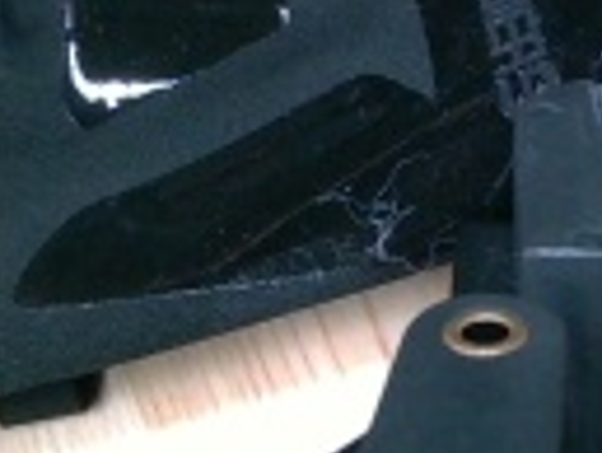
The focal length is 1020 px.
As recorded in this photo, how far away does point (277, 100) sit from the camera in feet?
0.447

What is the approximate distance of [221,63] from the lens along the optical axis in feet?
0.470

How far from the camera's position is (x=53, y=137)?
0.469 ft

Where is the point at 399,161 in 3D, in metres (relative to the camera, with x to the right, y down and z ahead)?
(0.012, -0.008, 0.125)

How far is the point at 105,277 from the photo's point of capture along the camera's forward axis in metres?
0.128

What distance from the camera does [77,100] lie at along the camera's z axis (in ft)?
0.477

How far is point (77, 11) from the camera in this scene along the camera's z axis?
15.4cm

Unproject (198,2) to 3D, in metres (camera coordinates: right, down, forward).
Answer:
(-0.015, -0.033, 0.151)

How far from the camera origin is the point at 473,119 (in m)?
0.126

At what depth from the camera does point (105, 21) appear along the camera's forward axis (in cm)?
15.2

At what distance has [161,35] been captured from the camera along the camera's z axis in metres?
0.149

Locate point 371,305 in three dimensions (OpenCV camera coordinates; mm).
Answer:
(9, 10, 129)
